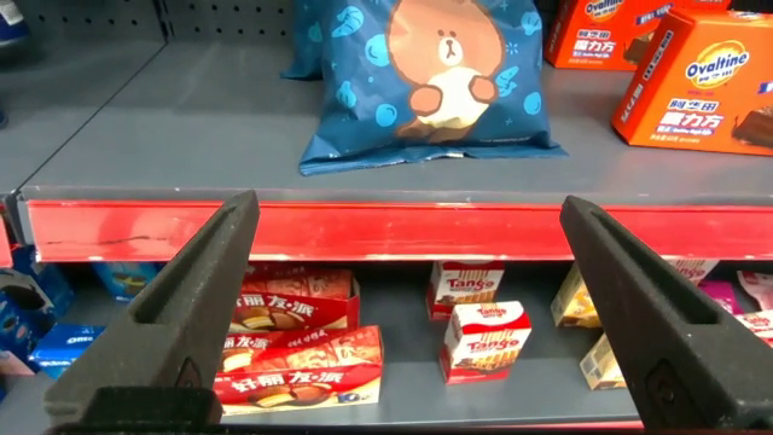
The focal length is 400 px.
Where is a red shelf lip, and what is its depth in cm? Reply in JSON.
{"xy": [85, 230], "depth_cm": 25.9}
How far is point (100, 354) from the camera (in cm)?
6.7
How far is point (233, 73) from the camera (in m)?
0.41
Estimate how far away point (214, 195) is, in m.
0.27
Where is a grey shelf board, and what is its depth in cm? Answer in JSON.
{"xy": [199, 134], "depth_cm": 32.0}
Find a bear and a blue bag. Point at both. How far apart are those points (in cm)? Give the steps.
Bear: pixel (443, 36), depth ≈ 28.5 cm
Blue bag: pixel (433, 61), depth ≈ 28.4 cm
Difference across the image ≈ 2.0 cm
Depth difference = 28.5 − 28.4 = 0.1 cm
Total distance = √(difference across the image² + depth difference²) = √(2.0² + 0.1²) = 2.0 cm
